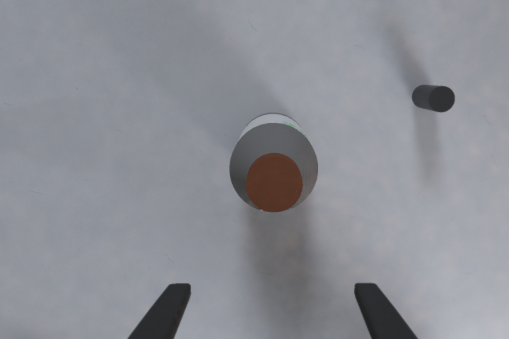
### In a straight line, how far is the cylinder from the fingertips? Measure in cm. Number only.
24.2

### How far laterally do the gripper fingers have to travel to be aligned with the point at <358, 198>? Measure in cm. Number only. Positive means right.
7.0

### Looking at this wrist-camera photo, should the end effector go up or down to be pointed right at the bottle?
up

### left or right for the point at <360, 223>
right

